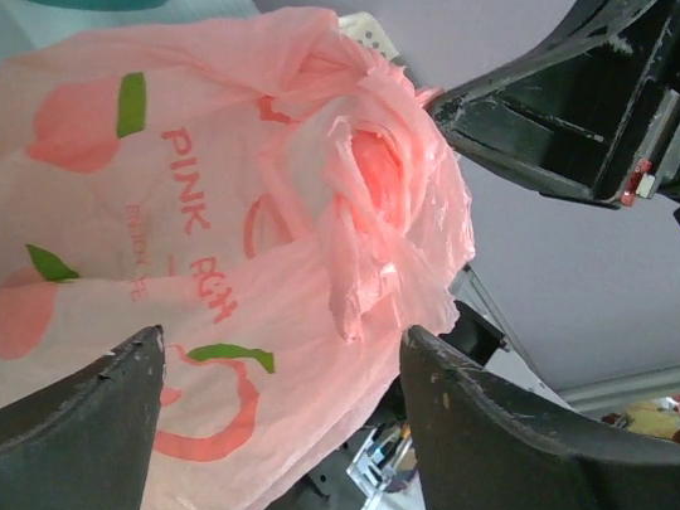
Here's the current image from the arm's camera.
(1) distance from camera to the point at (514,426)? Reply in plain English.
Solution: The z-distance from the camera to the point at (514,426) is 0.084 metres.
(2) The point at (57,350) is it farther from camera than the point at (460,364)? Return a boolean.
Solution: True
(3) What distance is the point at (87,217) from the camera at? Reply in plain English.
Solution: From the viewpoint of this photo, the point at (87,217) is 0.278 metres away.
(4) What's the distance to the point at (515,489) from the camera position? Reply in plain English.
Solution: The estimated depth of the point at (515,489) from the camera is 0.076 metres.
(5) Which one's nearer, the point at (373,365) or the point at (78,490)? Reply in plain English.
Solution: For the point at (373,365) versus the point at (78,490), closer to the camera is the point at (78,490).
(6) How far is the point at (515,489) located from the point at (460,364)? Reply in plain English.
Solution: Going straight from the point at (515,489) to the point at (460,364) covers 0.041 metres.
